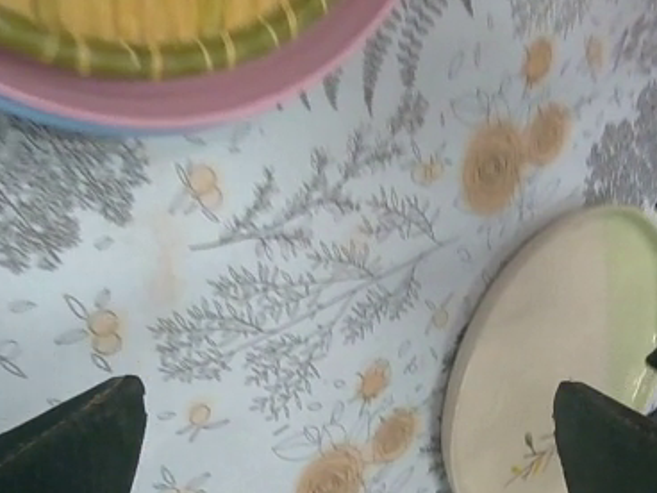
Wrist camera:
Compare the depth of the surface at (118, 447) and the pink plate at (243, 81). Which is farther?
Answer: The pink plate at (243, 81)
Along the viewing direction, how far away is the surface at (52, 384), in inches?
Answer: 9.4 inches
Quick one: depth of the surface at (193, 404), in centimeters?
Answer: 27.4 centimeters
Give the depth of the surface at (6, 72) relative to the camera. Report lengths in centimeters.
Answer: 18.2 centimeters
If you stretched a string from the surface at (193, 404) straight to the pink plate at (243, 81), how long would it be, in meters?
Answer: 0.128 meters
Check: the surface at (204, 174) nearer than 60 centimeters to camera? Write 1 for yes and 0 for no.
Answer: 1
